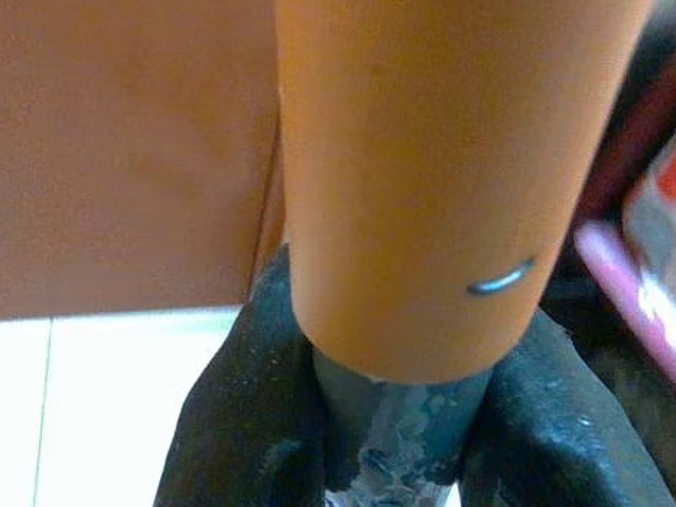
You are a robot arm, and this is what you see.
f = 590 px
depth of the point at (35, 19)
637 mm.
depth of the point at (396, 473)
73 mm.
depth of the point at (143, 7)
662 mm.
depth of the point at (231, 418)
61 mm.
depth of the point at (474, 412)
69 mm.
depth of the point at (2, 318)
939 mm.
